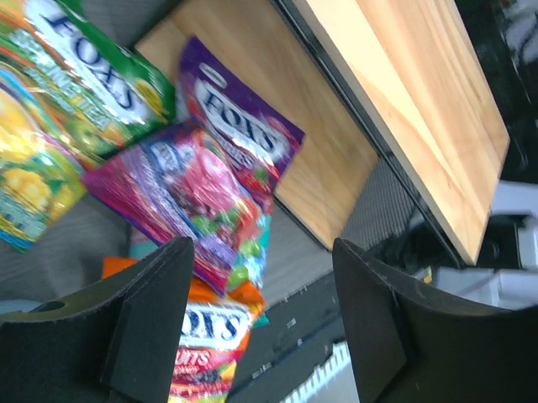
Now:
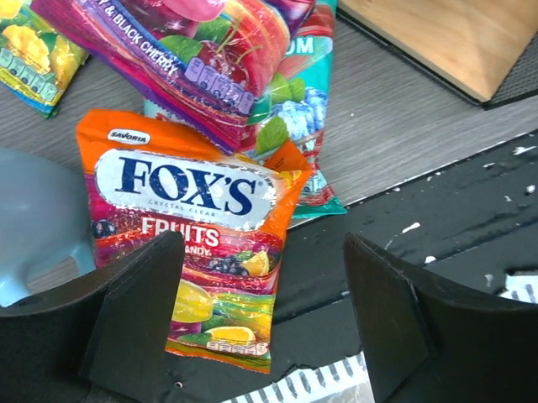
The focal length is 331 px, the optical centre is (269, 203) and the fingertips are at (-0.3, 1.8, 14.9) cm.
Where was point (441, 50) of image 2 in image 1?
[314, 220]
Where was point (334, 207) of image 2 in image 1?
[262, 321]
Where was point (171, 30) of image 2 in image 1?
[200, 214]
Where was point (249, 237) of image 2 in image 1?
[229, 354]
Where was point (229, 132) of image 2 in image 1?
[223, 282]
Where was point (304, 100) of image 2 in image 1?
[259, 255]
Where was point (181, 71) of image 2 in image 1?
[201, 242]
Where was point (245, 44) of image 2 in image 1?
[241, 226]
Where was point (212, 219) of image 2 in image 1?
[208, 345]
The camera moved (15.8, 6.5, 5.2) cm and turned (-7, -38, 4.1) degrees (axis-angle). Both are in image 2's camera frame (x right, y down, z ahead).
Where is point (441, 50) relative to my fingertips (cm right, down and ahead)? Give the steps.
Same point in image 1: (314, 220)
Lens distortion: small
Corrected for the turn = (314, 220) rotated by (7, 38, -4.1) degrees = (609, 161)
Disparity in x = 609 - 441 = 168 px
Pixels from centre = 609 - 269 = 340 px
Depth = (focal length × move right - pixels from centre × move ahead) / disparity = (331 × 15.8 - 340 × 5.2) / 168 = (5229.8 - 1768) / 168 = 3461.8 / 168 = 20.6 cm
Right of the camera = (x - centre x) × depth / focal length = (441 - 269) × 20.6 / 331 = 10.7 cm
Down from the camera = (y - centre y) × depth / focal length = (50 - 203) × 20.6 / 331 = -9.5 cm
From the fingertips = (right, down, depth) - fingertips = (10.7, -9.5, 20.6) - (-0.3, 1.8, 14.9) = (11.0, -11.3, 5.7) cm
Between the fingers? no
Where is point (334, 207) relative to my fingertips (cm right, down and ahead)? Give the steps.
Same point in image 1: (262, 321)
Lens distortion: small
Corrected for the turn = (262, 321) rotated by (7, 38, -4.1) degrees = (521, 290)
Disparity in x = 521 - 334 = 187 px
Pixels from centre = 521 - 269 = 252 px
Depth = (focal length × move right - pixels from centre × move ahead) / disparity = (331 × 15.8 - 252 × 5.2) / 187 = (5229.8 - 1310.4) / 187 = 3919.4 / 187 = 21.0 cm
Right of the camera = (x - centre x) × depth / focal length = (334 - 269) × 21.0 / 331 = 4.1 cm
Down from the camera = (y - centre y) × depth / focal length = (207 - 203) × 21.0 / 331 = 0.3 cm
From the fingertips = (right, down, depth) - fingertips = (4.1, 0.3, 21.0) - (-0.3, 1.8, 14.9) = (4.4, -1.5, 6.1) cm
Between the fingers? no
